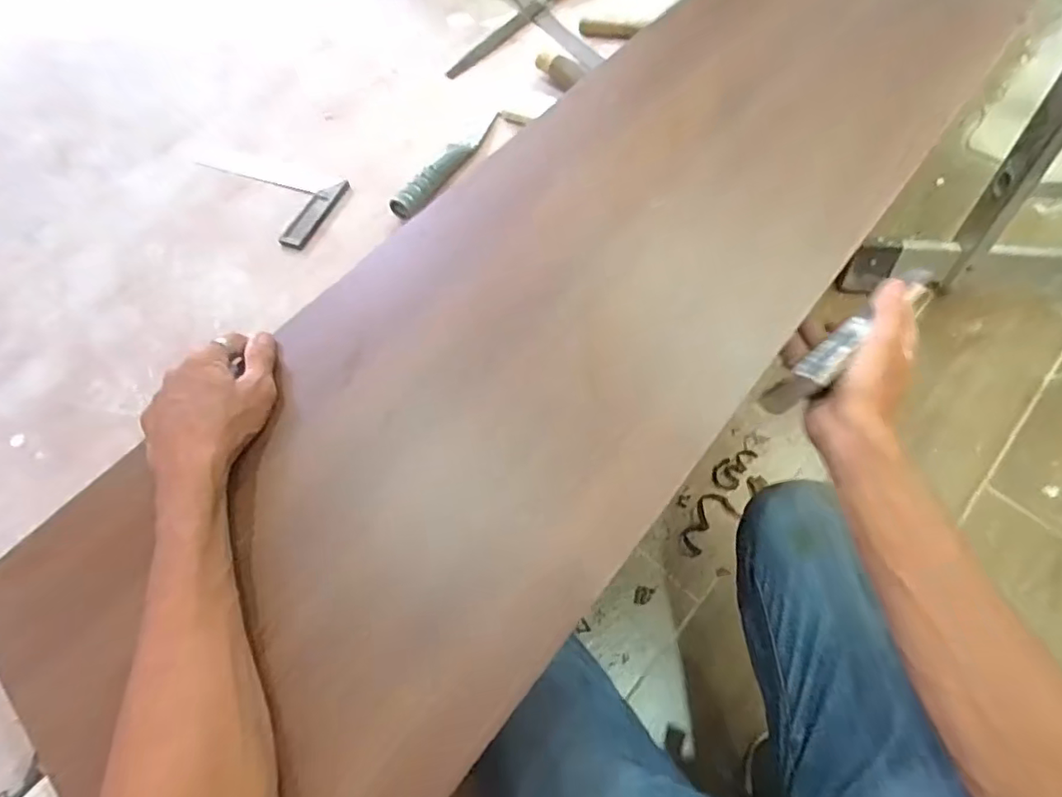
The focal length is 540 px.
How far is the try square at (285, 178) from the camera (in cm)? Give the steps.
Opposite edges: (194, 156), (344, 196)
Physical size ~ 17.7 cm
Apparent size = sqrt((344 - 194)**2 + (196 - 156)**2) = 155 px
Depth = focal length * physical size / apparent size = 540 * 17.7 / 155 = 61.7 cm
